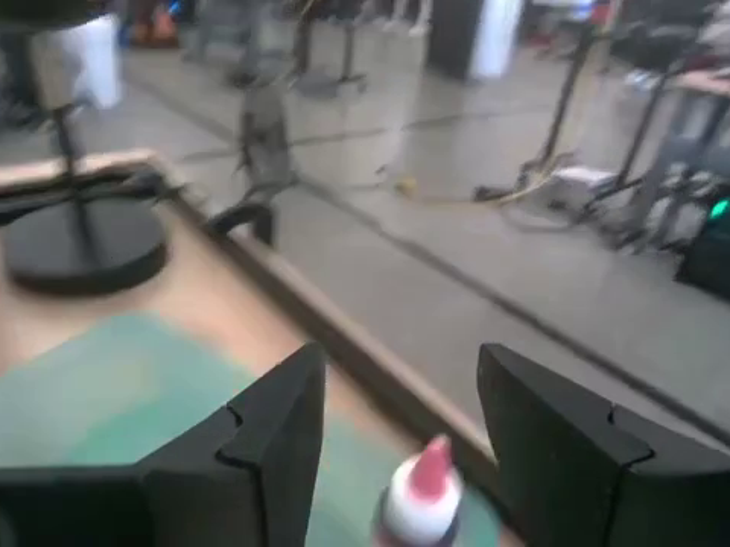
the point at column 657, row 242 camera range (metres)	2.594
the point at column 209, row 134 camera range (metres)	3.358
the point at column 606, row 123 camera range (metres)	3.341
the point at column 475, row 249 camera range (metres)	2.407
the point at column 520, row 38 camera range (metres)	4.814
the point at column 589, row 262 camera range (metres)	2.411
